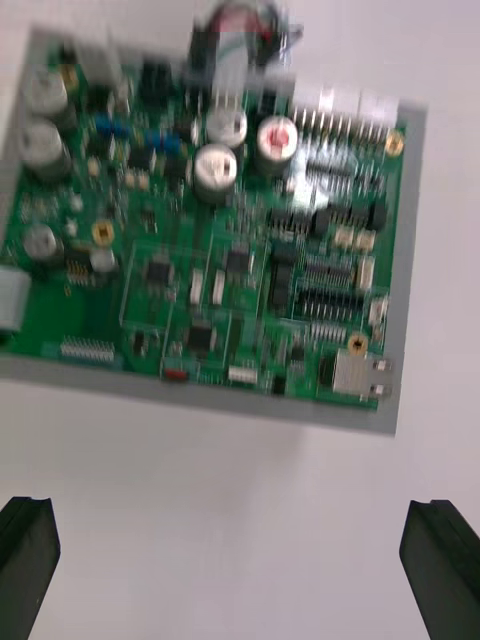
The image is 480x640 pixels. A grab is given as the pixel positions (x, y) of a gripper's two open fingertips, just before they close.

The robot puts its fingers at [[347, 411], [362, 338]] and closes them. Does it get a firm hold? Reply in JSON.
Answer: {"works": true}

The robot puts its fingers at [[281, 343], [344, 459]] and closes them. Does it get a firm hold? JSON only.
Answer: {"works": false, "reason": "slips"}

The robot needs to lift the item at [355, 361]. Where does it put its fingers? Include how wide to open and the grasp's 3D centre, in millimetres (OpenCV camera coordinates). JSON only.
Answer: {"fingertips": [[349, 420], [359, 330]], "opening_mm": 40, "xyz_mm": [53, 24, 174]}

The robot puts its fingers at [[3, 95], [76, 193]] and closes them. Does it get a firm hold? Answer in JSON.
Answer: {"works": true}

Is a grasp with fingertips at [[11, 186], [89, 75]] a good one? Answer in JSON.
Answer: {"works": false, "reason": "blocked"}

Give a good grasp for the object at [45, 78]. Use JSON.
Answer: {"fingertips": [[1, 129], [98, 139]]}

